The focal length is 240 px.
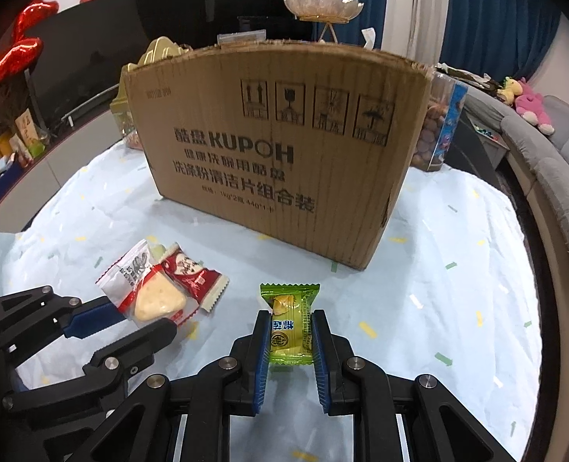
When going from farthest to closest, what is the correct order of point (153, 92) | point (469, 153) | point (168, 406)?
1. point (469, 153)
2. point (153, 92)
3. point (168, 406)

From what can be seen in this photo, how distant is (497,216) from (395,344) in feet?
0.82

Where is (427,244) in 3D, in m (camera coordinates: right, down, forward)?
(0.137, 0.011, 0.203)

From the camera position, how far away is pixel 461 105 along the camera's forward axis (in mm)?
220

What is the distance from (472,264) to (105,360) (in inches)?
11.49

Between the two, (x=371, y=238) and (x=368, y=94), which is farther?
(x=371, y=238)

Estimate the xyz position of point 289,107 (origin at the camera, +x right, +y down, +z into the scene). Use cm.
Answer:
(0.2, -6.6, 11.6)

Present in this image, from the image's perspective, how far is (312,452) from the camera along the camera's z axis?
0.10m

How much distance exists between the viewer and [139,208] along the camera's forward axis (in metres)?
0.25

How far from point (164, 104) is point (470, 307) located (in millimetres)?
300

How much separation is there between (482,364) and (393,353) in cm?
8.5

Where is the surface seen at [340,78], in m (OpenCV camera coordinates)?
(0.025, -0.071, 0.093)

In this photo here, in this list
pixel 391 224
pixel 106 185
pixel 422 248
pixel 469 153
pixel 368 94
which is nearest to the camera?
pixel 368 94

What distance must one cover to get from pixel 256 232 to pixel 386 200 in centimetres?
12.1

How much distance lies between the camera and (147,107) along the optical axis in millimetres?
159

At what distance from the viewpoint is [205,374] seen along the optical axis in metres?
0.07

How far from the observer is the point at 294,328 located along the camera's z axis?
4.27 inches

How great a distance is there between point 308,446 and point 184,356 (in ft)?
0.34

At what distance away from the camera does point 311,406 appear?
0.12m

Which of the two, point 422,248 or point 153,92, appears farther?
point 422,248

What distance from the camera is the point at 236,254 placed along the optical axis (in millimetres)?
200

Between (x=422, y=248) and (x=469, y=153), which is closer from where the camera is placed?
(x=422, y=248)

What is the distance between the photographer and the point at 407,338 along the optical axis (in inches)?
5.69
